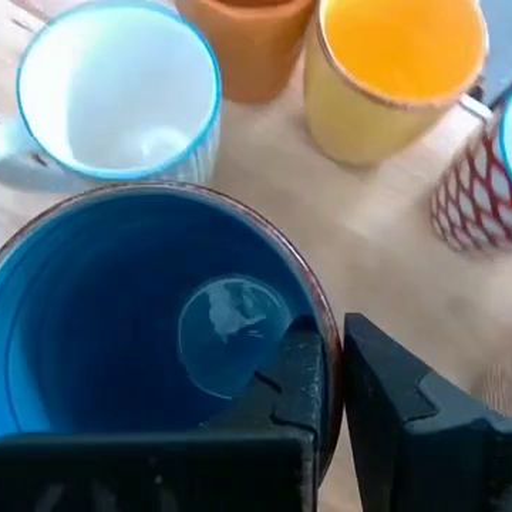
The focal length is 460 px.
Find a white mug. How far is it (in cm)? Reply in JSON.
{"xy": [118, 87], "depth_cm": 21.5}
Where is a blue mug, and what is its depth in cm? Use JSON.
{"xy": [130, 342], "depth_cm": 14.7}
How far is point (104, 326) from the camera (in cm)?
13.9
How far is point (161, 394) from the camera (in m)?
0.15
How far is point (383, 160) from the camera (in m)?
0.29
